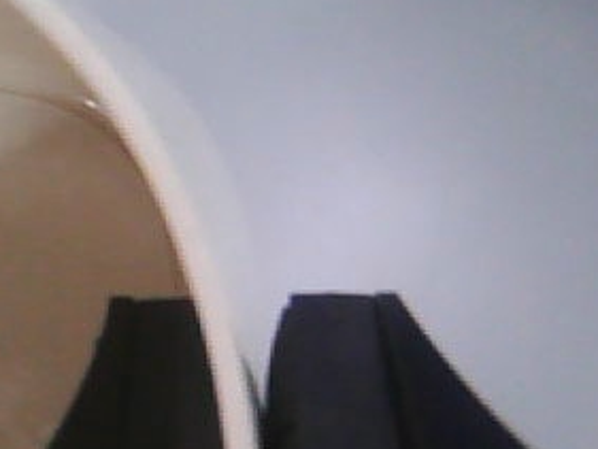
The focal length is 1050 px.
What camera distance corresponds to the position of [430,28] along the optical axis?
1.334m

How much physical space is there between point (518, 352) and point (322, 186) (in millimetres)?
282

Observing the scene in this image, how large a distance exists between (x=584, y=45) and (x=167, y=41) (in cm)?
52.5

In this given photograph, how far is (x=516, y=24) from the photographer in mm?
1329

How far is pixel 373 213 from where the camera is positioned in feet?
3.943

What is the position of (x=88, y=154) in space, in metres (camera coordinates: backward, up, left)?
(-0.190, 0.013, 0.038)

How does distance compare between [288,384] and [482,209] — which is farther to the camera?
[482,209]

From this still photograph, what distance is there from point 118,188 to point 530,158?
42.48 inches

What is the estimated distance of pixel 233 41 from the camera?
134.5 cm

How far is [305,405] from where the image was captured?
0.105 metres

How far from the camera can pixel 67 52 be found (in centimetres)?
15.0

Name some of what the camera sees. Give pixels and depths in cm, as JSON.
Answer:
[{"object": "grey floor", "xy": [573, 98], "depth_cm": 126.6}]

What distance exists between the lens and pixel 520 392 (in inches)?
42.99

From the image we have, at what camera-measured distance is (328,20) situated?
1.351m

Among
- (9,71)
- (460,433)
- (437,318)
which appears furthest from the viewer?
(437,318)

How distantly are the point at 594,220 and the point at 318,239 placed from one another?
11.88 inches

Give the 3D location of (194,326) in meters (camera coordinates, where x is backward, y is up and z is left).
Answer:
(-0.112, -0.011, 0.011)

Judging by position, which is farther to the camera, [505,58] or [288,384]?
[505,58]
